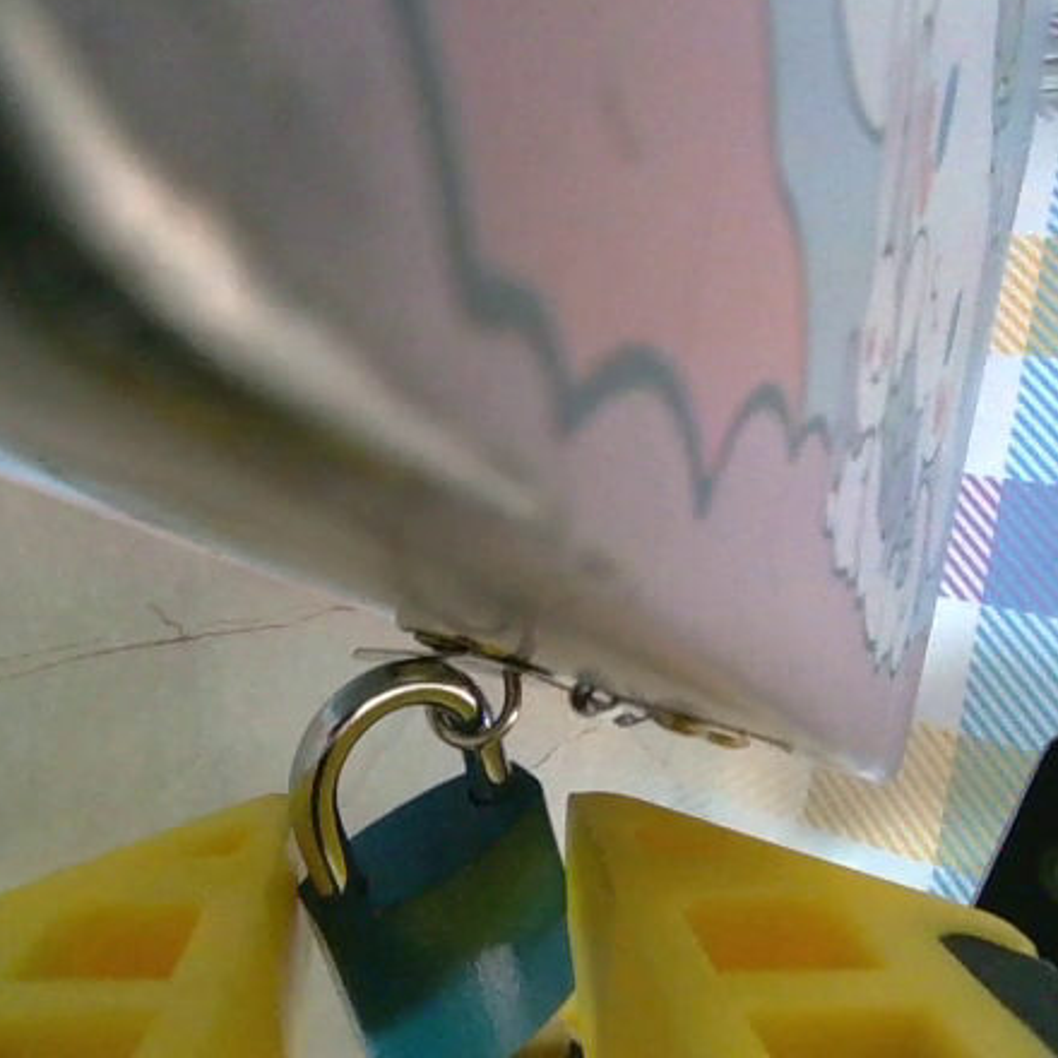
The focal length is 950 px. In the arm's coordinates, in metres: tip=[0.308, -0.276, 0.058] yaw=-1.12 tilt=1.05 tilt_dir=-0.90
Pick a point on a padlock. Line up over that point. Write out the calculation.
Padlock: pixel (438, 907)
Spot straight below the gripper: (436, 841)
Error right in the image ≈ -0.003 m
Error up in the image ≈ -0.004 m
Image right, in the arm's axes = (cos(yaw), sin(yaw)) = (cos(-1.12), sin(-1.12)) = (0.436, -0.900)
Image up, in the arm's axes = (-sin(yaw), cos(yaw)) = (0.900, 0.436)
Move = error right × image right + error up × image up = -0.003 × (0.436, -0.900) + (-0.004) × (0.900, 0.436) = (-0.005, 0.001) m
Target = tip + move = (0.308, -0.276) + (-0.005, 0.001) = (0.303, -0.275) m
Distance to move = √((-0.005)² + 0.001²) = 0.005 m
Lined up before moving (within 0.02 m)? 0.005 < 0.02, so yes
